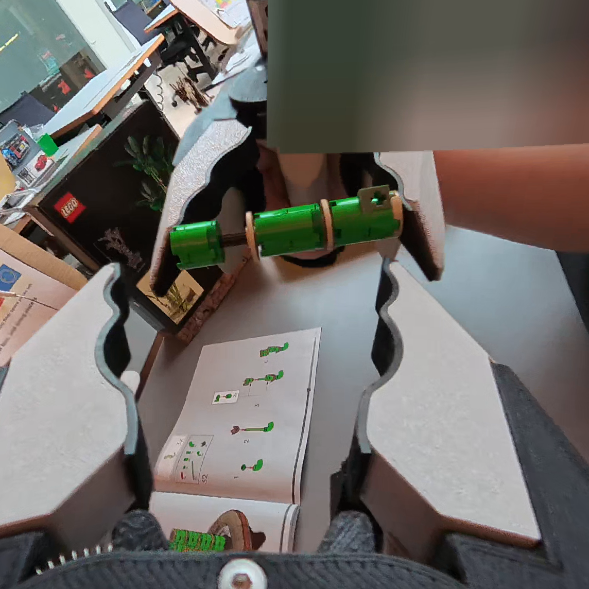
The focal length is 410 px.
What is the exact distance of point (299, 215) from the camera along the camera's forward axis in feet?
0.462

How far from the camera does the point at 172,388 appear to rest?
1.744ft

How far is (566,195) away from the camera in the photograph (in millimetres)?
303

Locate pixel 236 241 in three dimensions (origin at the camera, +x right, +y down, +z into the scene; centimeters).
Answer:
(-2.2, -1.9, 14.7)

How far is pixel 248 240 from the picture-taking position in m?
0.141

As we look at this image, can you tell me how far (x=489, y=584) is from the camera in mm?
56

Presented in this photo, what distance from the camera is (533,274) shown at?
1.372 feet

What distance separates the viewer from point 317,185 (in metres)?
0.218

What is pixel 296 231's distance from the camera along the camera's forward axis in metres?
0.141

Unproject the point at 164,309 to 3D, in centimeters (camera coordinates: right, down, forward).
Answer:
(-18.0, 1.8, 53.9)

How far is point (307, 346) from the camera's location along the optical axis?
481mm
